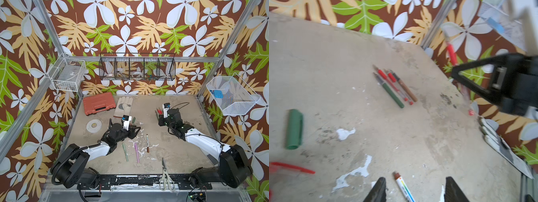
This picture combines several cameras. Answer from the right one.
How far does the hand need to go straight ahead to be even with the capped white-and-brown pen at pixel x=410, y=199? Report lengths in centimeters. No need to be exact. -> 7 cm more.
